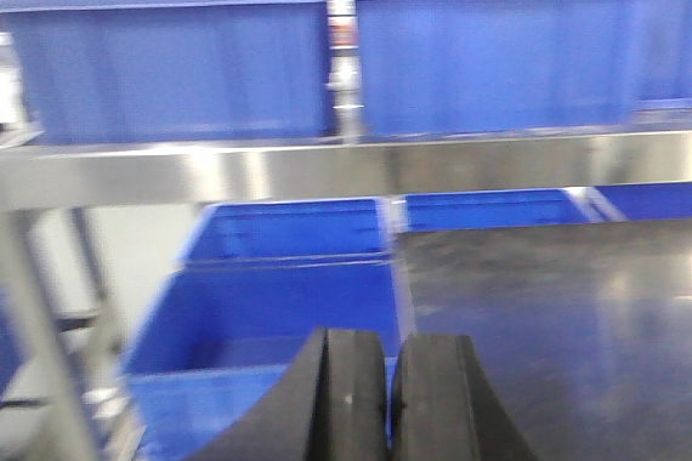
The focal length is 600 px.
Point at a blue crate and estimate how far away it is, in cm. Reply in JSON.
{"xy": [463, 55], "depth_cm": 67.1}
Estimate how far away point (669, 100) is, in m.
0.792
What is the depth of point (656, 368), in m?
0.444
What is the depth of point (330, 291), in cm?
121.6
